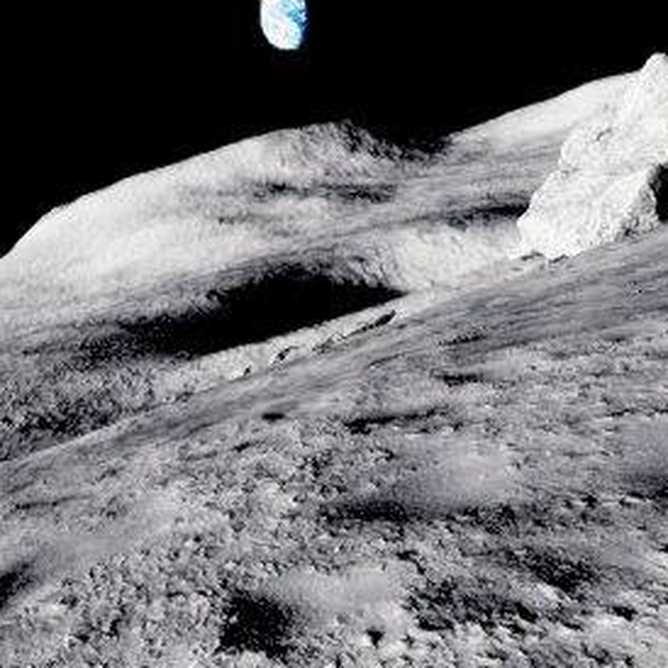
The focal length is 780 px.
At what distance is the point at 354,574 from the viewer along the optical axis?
11.2 ft

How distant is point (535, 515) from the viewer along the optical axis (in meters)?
3.56

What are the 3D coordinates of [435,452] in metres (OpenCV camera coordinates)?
(0.61, 0.78, 4.98)

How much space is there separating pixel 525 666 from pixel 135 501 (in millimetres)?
4587

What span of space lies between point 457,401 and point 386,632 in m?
3.52

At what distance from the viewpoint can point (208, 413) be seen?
14554 millimetres

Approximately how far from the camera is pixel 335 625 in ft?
9.76

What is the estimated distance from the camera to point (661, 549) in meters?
2.95

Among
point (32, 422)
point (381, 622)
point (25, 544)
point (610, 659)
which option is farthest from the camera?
point (32, 422)

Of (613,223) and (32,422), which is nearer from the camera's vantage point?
(613,223)

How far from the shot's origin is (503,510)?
146 inches

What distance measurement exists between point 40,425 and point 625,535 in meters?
65.7

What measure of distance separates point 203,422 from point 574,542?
9.38 metres

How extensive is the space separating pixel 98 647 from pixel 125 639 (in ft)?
0.43

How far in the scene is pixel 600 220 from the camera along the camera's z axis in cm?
2797

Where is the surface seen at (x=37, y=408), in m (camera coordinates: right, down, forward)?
(-28.27, 7.27, 70.63)

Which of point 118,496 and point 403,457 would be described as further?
point 118,496

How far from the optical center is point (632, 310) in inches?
309

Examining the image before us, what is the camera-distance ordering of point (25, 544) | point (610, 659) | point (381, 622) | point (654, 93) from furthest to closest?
1. point (654, 93)
2. point (25, 544)
3. point (381, 622)
4. point (610, 659)

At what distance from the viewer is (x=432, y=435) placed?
5.41 m

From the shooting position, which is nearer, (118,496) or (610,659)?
(610,659)

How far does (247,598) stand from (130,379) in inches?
2932

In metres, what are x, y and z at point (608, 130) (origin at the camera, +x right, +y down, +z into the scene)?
(9.75, -7.12, 31.57)
